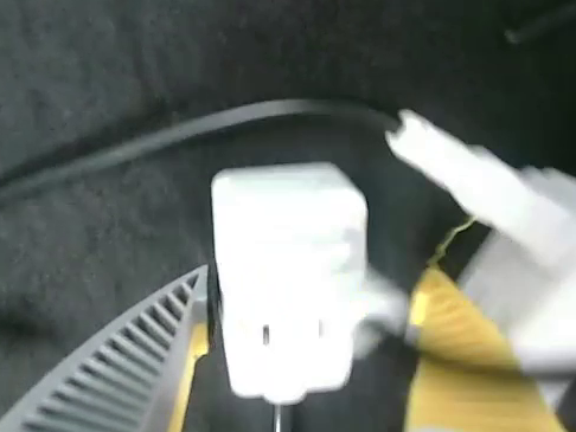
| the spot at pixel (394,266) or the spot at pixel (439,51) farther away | spot at pixel (394,266) |
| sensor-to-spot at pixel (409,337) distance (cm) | 11 |
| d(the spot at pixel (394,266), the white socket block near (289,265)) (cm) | 4 |
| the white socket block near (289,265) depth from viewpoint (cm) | 10 |
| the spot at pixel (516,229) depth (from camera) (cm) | 10 |
